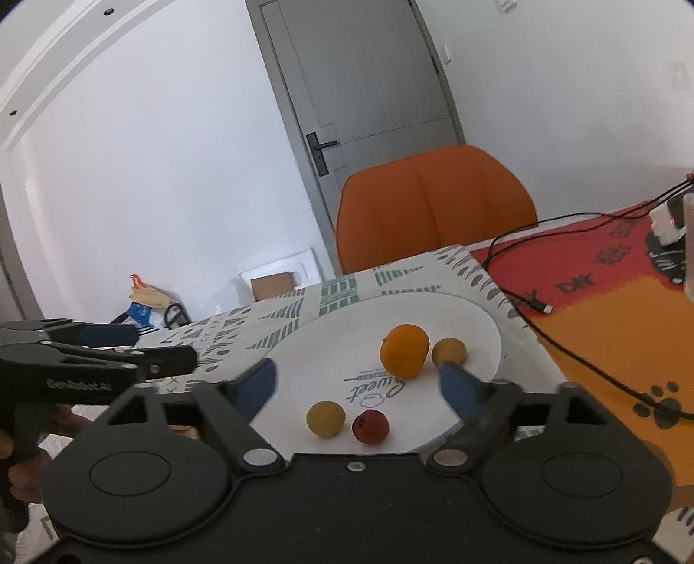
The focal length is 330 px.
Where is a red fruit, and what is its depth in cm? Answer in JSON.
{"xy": [370, 427], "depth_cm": 19.0}
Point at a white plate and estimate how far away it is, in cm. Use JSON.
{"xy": [477, 312], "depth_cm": 24.8}
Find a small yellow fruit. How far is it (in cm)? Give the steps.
Pixel: (449, 352)
Edges: (431, 354), (467, 350)
Apparent size = √((467 − 431)² + (354 − 350)²) = 36 px
Actual size ≈ 2.7 cm
Depth = focal length × actual size ÷ apparent size = 330 × 2.7 ÷ 36 = 24.8 cm
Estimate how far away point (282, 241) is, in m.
1.72
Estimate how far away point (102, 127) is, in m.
1.42
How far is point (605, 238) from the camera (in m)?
0.37
